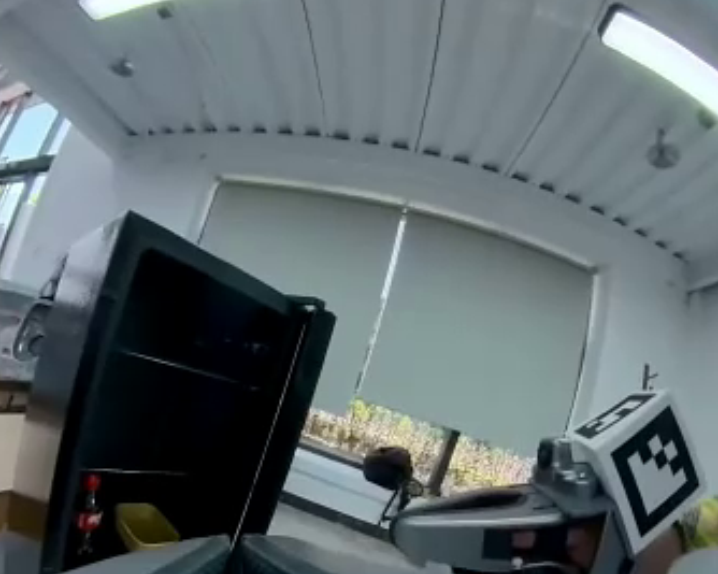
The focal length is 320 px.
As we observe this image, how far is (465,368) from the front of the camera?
2.495 meters

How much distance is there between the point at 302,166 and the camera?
282.3 cm

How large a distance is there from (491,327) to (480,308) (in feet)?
0.540

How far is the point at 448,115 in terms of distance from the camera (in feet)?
7.713

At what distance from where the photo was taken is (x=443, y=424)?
93.73 inches

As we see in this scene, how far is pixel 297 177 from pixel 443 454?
2.497 m

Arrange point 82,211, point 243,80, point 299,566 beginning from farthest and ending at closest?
point 82,211 > point 243,80 > point 299,566

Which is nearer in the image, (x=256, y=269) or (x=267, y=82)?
(x=267, y=82)

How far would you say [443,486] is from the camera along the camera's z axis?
7.571 feet

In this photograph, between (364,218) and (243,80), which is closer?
(243,80)

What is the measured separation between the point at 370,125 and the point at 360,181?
439 mm

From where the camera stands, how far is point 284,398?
1.819 ft

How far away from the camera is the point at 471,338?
100.62 inches

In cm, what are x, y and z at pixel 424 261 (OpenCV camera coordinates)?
(50.9, -20.4, 272.0)

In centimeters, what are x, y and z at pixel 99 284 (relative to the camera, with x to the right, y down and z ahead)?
(-29.4, -1.9, 30.5)

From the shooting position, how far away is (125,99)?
2.434m

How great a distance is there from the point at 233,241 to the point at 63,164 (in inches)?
102.02
